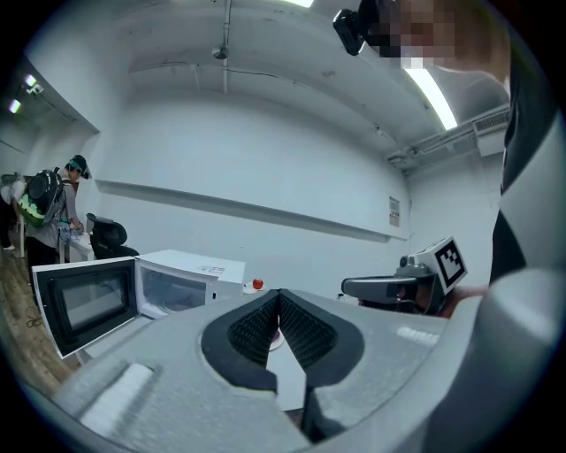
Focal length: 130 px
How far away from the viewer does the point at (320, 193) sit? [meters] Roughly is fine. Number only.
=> 1.7
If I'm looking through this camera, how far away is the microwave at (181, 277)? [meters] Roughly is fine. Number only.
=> 0.4
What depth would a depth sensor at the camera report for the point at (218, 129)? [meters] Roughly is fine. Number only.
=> 1.4
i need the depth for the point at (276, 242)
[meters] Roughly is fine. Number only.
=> 1.6
